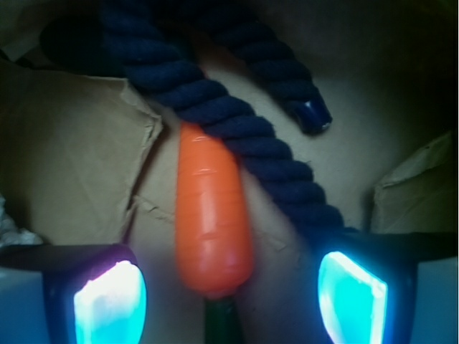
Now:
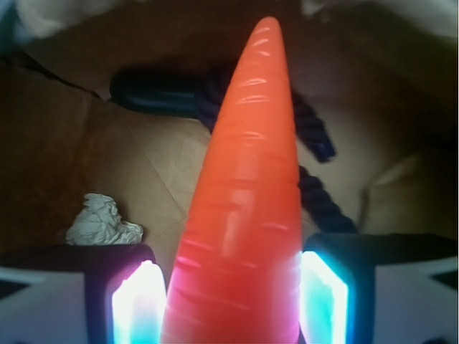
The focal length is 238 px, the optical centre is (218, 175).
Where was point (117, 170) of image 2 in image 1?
[24, 157]
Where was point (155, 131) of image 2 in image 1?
[75, 105]
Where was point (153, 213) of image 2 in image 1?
[60, 220]
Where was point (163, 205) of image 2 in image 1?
[74, 208]
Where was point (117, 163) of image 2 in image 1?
[26, 148]
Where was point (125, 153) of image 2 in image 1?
[37, 134]
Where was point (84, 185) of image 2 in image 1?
out of view
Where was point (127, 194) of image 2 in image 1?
[32, 191]
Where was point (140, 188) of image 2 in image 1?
[49, 184]
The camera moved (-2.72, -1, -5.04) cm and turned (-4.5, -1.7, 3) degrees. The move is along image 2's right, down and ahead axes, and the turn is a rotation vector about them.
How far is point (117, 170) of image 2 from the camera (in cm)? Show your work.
Same point in image 1: (24, 157)
Lens distortion: too large to triangulate
Depth by eye ≈ 17.3 cm
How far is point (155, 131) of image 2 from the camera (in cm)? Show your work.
Same point in image 1: (75, 105)
Lens distortion: too large to triangulate
Depth by eye ≈ 16.7 cm
